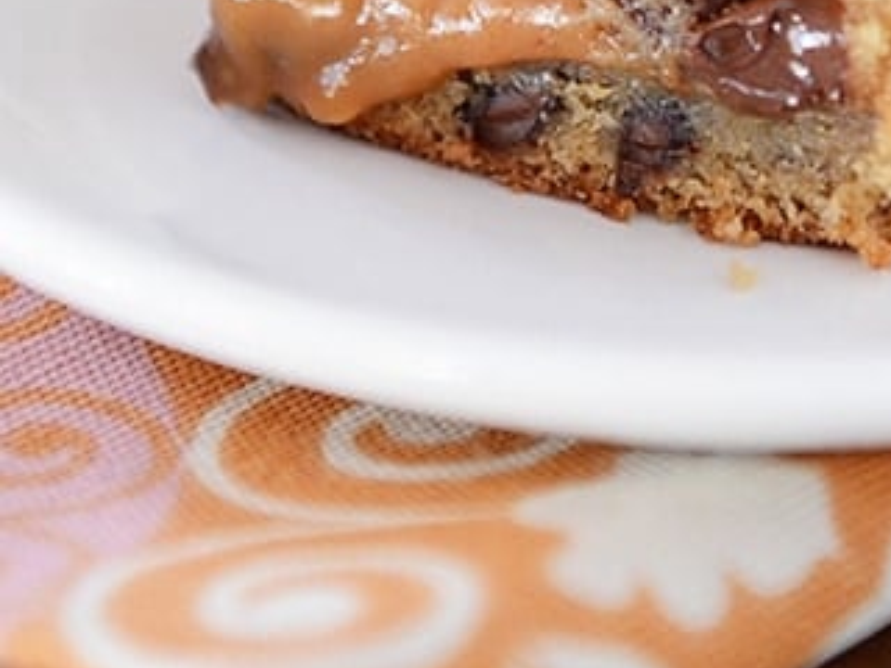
[request] i need the depth for the chocolate chip at x=772, y=51
[reply] 305 mm
[request] How far is the spot at pixel x=396, y=340 from the chocolate chip at x=772, y=51?
[reply] 37 mm
[request] How far away does the spot at pixel x=814, y=62 sit from the point where this was shot?
[reply] 303 mm
